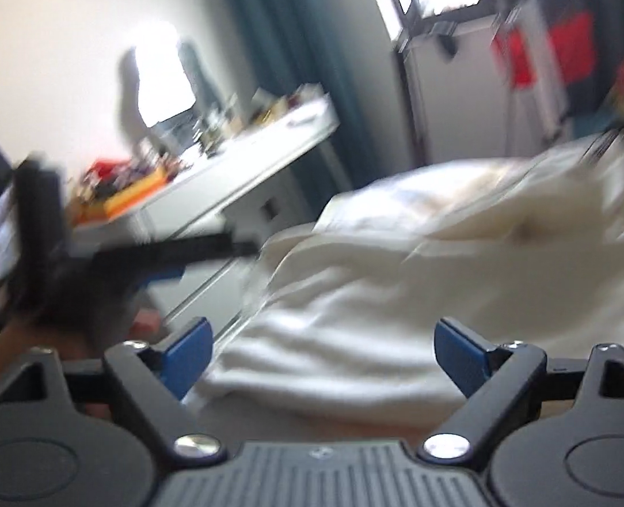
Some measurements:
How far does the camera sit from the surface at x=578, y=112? 1.312m
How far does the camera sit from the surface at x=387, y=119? 2.024m
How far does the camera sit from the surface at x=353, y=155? 2.115m
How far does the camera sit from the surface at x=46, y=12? 1.395m
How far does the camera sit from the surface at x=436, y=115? 1.861m
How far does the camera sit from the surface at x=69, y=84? 1.525m
